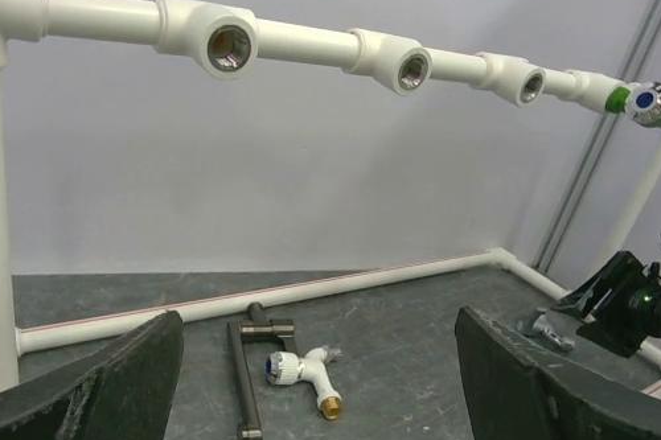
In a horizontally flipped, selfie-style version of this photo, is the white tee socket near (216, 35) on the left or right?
Right.

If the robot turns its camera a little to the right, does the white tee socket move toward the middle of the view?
No.

